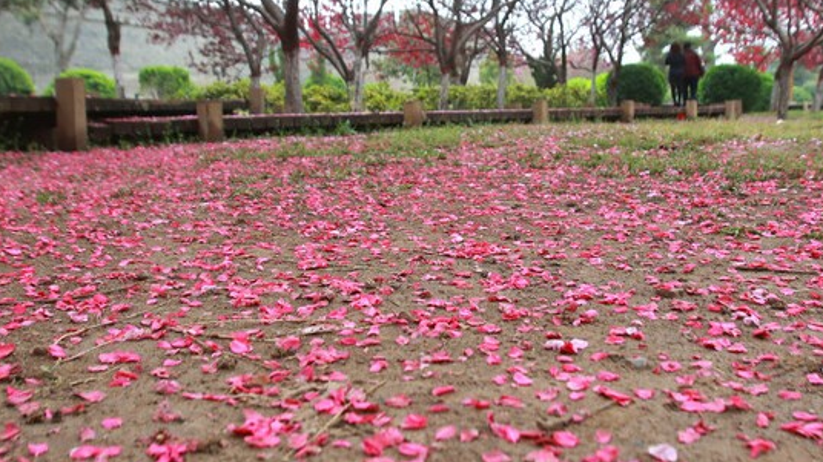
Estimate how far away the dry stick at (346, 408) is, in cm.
221.5
